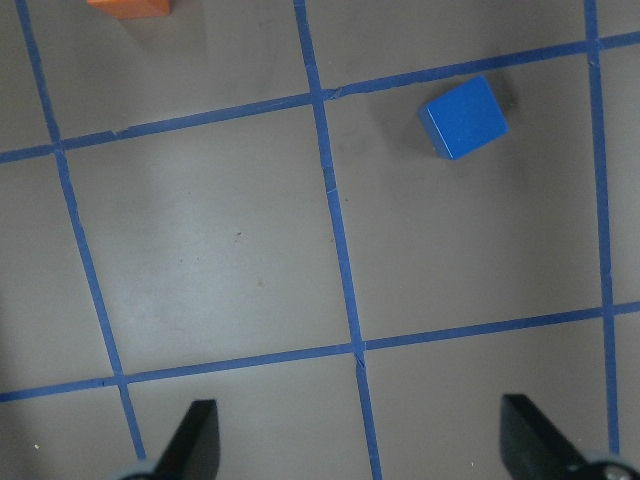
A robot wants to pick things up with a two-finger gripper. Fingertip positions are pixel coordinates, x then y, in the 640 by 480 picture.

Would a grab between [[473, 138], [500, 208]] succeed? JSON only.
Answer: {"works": false, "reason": "finger_hits_object"}

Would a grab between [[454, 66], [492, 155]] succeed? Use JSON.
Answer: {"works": true}

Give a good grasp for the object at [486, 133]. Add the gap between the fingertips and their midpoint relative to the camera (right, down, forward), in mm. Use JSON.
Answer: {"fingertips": [[419, 141], [497, 98]], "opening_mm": 72, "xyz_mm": [114, -100, 389]}

